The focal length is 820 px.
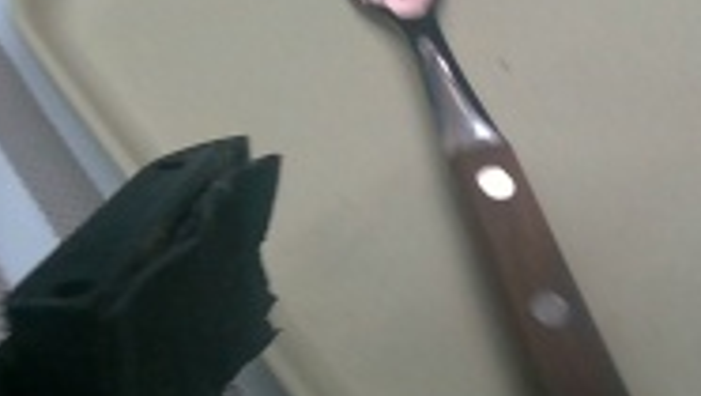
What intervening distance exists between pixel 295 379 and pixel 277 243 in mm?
31

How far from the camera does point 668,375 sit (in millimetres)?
139

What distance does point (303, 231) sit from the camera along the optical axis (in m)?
0.16

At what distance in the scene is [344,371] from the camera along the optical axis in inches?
5.79

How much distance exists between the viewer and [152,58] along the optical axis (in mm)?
192

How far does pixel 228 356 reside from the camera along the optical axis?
0.09 m

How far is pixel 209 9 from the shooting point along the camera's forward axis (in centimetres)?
20.0

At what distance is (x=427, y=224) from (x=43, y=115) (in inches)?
3.52

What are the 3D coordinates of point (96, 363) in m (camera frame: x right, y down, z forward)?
(-0.020, 0.013, 0.069)

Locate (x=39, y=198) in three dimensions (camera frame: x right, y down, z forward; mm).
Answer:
(-62, 0, 177)

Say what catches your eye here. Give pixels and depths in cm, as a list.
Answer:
- fork [469, 118]: 17.1 cm

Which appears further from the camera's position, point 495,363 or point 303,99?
point 303,99

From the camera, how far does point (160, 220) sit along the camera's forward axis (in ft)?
0.27

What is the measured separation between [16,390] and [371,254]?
9.2 cm

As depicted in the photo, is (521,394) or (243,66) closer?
(521,394)

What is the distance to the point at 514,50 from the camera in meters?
0.18

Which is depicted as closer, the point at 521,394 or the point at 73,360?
the point at 73,360

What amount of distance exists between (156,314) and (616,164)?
0.380 feet
